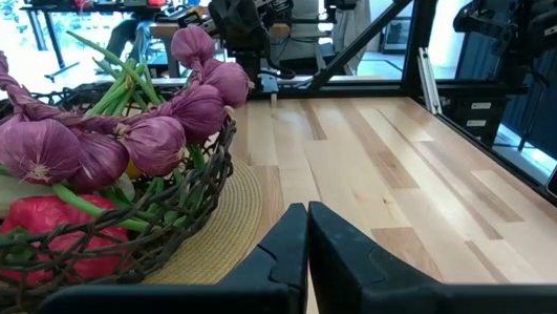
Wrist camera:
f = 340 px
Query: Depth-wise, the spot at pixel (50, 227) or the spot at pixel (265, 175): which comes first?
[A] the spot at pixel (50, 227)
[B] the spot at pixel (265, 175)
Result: A
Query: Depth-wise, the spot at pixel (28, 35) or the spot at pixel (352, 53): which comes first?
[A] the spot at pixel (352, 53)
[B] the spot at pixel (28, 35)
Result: A
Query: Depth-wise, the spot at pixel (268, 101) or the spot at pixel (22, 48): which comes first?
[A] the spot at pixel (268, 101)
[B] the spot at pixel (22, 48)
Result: A
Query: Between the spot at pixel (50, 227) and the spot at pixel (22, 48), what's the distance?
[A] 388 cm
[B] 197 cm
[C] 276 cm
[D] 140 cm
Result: A
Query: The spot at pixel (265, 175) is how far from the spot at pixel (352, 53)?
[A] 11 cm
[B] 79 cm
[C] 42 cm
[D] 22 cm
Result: C
